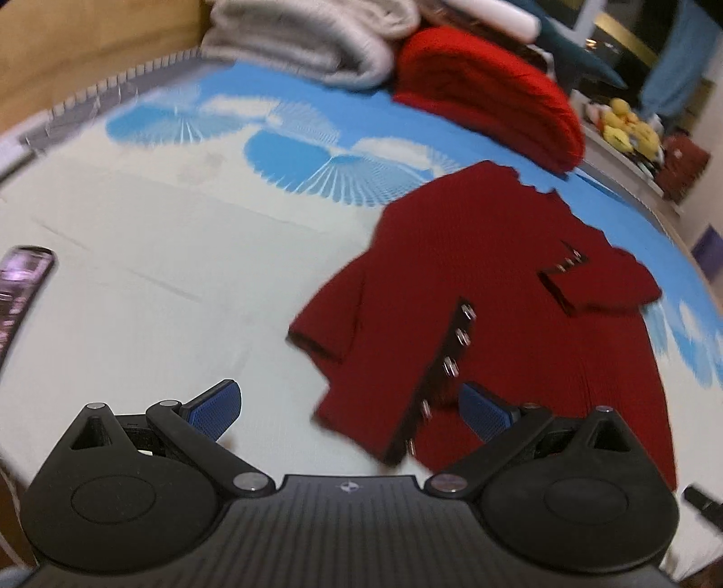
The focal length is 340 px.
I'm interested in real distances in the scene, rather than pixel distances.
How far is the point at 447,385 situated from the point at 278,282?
0.557ft

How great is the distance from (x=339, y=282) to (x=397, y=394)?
4.14 inches

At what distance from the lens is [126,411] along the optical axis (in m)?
0.187

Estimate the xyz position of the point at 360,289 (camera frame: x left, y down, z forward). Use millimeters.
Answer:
(-7, -12, 279)

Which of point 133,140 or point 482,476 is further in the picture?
point 133,140

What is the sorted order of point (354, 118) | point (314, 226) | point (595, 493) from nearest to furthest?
point (595, 493), point (314, 226), point (354, 118)

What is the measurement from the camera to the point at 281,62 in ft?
2.280

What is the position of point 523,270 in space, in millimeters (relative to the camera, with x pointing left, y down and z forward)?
(-216, -41, 384)

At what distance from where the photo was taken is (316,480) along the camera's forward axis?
61mm

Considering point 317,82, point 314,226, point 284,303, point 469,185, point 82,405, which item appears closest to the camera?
point 82,405

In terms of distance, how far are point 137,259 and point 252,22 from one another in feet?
2.592

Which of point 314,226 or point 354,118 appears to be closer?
point 314,226

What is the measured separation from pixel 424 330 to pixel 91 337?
0.909 ft

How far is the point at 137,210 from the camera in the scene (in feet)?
0.995

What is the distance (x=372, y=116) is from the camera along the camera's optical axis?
24.64 inches

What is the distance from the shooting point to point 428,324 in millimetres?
279

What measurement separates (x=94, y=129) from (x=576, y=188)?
1148 mm

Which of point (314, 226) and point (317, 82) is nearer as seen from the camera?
point (314, 226)

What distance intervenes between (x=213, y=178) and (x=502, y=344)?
1.232 ft

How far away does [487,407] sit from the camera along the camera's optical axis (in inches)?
4.36

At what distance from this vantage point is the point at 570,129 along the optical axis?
0.654 m

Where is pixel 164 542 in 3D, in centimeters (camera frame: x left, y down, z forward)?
(3.1, 3.9, 3.8)

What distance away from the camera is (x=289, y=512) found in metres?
0.051
